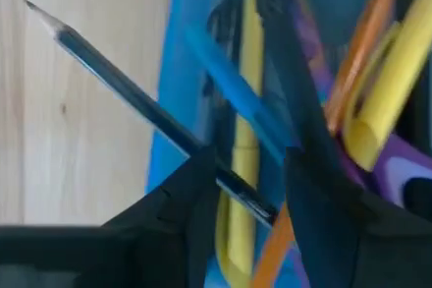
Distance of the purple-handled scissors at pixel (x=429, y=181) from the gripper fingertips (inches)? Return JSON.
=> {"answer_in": 2.4}
